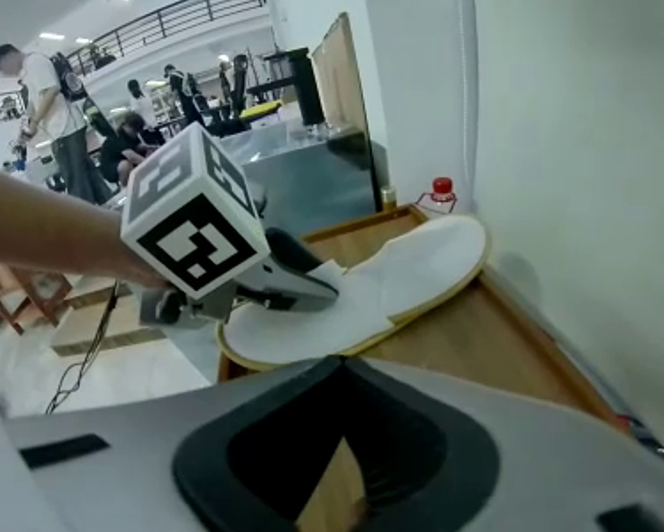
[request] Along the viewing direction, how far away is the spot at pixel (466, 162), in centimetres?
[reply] about 40.9 cm
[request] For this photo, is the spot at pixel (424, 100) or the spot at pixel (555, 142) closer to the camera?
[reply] the spot at pixel (555, 142)
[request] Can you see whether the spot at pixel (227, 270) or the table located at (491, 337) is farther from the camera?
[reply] the table located at (491, 337)
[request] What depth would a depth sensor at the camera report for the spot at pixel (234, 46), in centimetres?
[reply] about 486.9 cm
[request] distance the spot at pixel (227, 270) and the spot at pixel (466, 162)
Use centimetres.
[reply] about 43.0 cm
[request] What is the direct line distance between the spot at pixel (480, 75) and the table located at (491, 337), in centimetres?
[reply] about 37.7 cm
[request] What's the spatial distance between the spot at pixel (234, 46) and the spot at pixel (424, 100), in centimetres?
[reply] about 710.6 cm
